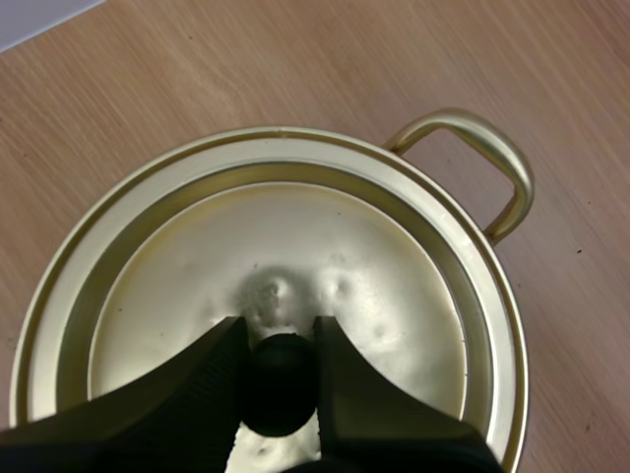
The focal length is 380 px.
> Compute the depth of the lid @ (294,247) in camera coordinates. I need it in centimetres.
13.9 cm.
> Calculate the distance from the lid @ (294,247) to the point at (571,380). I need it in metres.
0.179 m.
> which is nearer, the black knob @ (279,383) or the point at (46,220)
The black knob @ (279,383).
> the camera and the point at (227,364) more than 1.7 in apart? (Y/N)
Y.
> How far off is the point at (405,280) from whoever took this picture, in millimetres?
141 mm.
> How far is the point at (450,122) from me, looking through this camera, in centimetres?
13.2 cm.
